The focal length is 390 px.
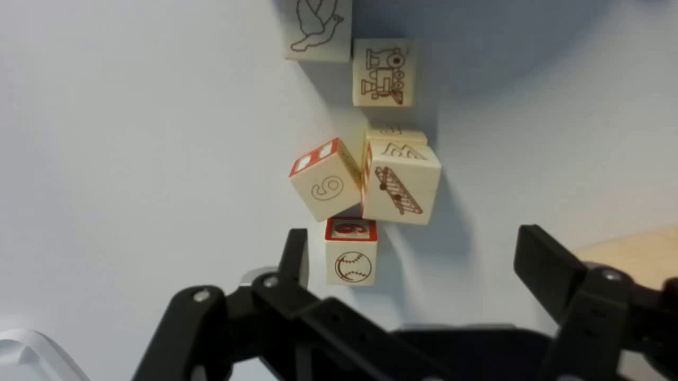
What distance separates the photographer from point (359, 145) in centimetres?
22.3

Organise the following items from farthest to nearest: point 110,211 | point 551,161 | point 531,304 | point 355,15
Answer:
point 531,304, point 110,211, point 551,161, point 355,15

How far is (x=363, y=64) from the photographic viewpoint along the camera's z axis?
0.178 meters

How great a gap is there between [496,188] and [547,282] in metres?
0.104

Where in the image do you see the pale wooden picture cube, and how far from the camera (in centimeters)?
(401, 185), 17.2 centimeters

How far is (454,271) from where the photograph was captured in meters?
0.259

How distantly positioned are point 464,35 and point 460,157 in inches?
2.60

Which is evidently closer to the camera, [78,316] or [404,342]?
[404,342]

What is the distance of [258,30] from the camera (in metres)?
0.199

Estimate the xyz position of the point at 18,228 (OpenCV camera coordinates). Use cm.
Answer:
(-21.2, 2.3, 25.5)

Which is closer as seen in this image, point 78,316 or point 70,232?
point 70,232

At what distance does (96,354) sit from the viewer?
30.2 centimetres

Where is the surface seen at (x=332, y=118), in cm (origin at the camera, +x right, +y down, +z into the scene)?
(-0.5, -4.2, 21.7)

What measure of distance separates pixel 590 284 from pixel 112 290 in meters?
0.288

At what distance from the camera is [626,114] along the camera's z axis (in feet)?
0.692

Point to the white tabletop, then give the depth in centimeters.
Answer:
(159,133), 22.4 centimeters

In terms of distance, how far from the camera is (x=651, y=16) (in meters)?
0.190

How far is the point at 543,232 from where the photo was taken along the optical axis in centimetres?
14.7

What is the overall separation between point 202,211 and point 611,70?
244 millimetres
